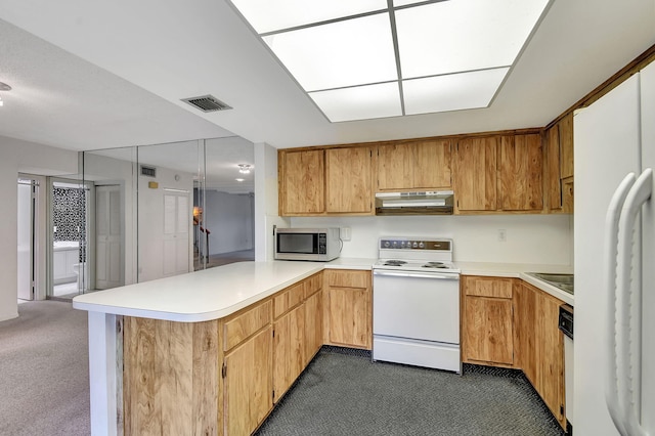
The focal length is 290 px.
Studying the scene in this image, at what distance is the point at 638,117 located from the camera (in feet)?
2.35

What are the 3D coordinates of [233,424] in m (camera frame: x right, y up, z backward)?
(-0.48, -1.07, -1.50)

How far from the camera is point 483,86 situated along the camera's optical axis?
1812 mm

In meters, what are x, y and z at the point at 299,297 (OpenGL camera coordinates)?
(-0.23, -0.64, -2.32)

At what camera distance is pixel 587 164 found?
957 mm

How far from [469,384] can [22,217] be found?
6602mm

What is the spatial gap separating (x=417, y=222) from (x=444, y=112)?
1283 millimetres

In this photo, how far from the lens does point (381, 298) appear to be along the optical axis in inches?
105

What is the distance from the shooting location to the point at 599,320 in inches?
33.9

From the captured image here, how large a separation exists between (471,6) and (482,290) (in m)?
2.11

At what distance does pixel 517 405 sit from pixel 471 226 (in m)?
1.61

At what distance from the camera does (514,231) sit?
9.65 ft

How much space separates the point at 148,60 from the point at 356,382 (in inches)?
102

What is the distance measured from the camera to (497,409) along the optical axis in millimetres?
2012

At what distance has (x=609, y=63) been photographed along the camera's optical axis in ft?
5.16

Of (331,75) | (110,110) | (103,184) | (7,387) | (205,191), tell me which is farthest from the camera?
(103,184)

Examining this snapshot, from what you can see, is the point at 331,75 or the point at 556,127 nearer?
the point at 331,75

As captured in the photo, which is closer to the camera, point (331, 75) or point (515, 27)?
point (515, 27)

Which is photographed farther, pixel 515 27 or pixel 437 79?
pixel 437 79

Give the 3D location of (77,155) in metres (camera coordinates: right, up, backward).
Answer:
(-3.80, 0.96, -4.40)

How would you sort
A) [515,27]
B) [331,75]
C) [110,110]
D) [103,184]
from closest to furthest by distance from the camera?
[515,27]
[331,75]
[110,110]
[103,184]

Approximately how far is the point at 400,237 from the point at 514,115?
4.99 feet

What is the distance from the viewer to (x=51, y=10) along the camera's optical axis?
3.73 feet
